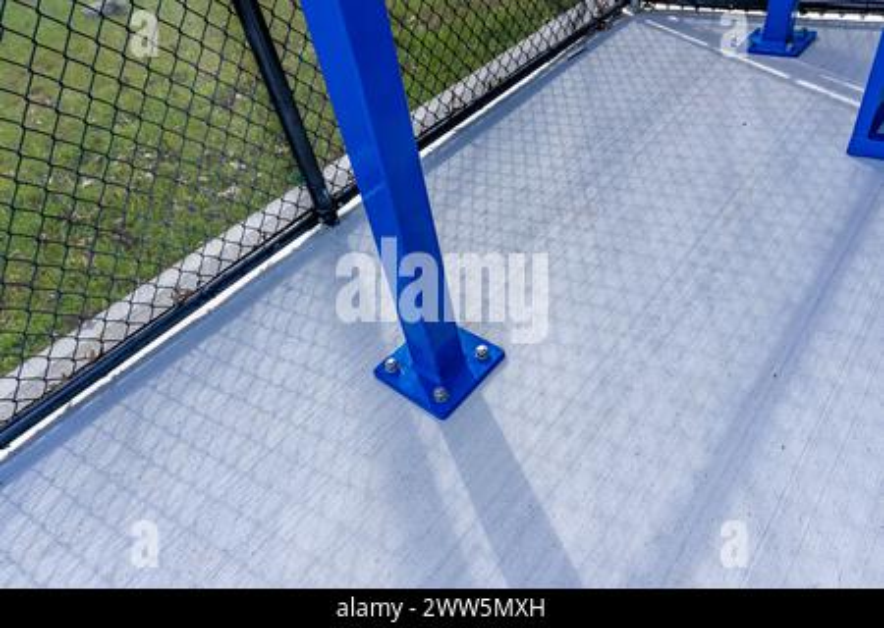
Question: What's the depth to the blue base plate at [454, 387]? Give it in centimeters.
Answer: The camera is 206.5 centimeters from the blue base plate at [454, 387].

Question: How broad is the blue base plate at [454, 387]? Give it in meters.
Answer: Something like 0.270 meters.

